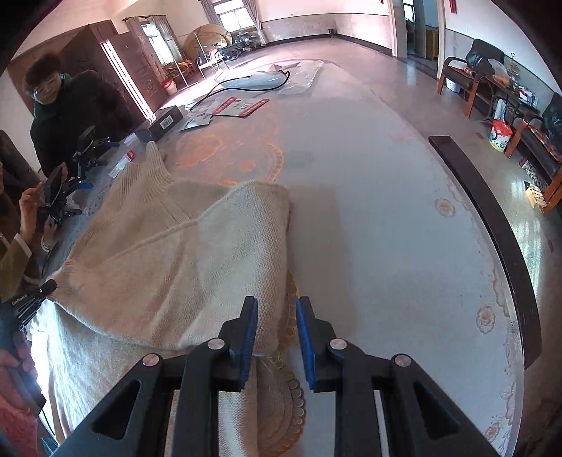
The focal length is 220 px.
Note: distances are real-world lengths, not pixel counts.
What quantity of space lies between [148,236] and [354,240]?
0.248 metres

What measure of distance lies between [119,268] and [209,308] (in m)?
0.162

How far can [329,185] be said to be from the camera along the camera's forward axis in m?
0.230

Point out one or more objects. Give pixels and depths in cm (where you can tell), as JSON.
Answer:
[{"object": "person", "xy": [67, 109]}, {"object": "sweater", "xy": [176, 253], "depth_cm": 21.8}]

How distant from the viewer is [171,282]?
0.657ft

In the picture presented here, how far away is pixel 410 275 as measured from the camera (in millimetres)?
161

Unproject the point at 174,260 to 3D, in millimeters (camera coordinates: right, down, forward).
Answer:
(-109, 17, 214)

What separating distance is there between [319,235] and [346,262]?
0.038m

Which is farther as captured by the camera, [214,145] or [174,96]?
[174,96]

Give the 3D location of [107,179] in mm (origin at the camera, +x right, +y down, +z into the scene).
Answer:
(-467, -180, 440)

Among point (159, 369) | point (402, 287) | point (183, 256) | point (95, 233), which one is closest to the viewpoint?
point (159, 369)

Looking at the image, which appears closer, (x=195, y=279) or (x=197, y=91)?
(x=195, y=279)

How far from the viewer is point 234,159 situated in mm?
298

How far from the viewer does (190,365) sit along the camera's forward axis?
0.208 feet

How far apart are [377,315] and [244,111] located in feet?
1.399

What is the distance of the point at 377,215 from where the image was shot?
19.7 cm

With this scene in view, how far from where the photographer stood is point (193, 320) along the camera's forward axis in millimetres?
172

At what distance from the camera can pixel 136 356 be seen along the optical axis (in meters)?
0.174
